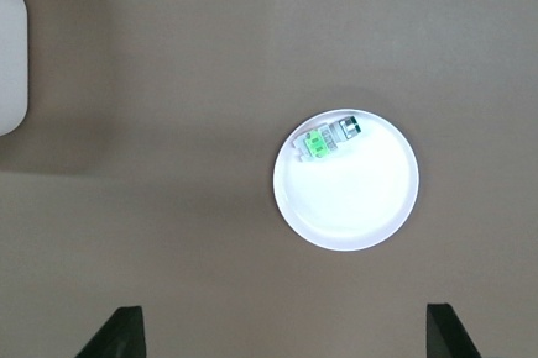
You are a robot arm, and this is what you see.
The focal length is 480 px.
**Operator check: the small green-and-silver component at <327, 142> left or right of TCP?**
right

**tcp to the small green-and-silver component at <327, 142> along the approach axis, how far
Report lengths in mm. No need to be exact.**
429 mm

**Robot, how far up or down in your own frame do you need to shift to line up with the small green-and-silver component at <327, 142>? Report lengths in mm. No need to be exact.**
up: 7 mm

